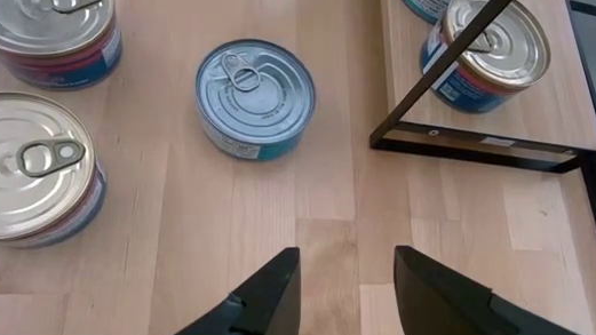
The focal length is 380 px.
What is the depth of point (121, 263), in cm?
23.8
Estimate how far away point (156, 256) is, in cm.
24.4
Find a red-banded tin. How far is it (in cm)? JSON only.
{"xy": [28, 182], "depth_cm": 20.3}
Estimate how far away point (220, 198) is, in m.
0.267
